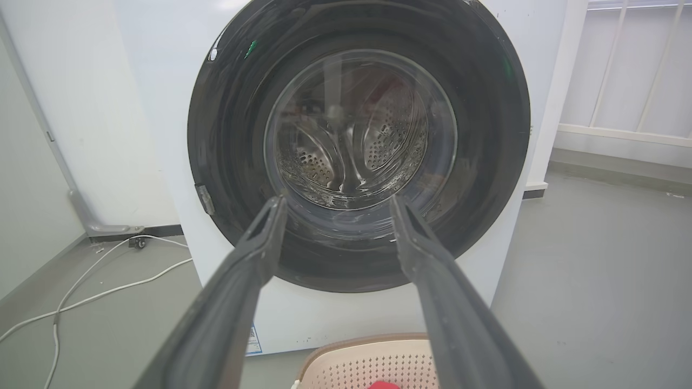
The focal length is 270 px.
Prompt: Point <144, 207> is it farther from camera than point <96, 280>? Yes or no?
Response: Yes

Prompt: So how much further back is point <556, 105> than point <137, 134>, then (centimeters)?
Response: Roughly 15.7 cm

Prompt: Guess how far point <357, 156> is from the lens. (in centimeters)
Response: Roughly 46.8 cm

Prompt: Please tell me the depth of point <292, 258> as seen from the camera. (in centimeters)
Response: Roughly 45.1 cm

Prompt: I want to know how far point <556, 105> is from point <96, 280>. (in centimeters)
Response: Roughly 184.6 cm

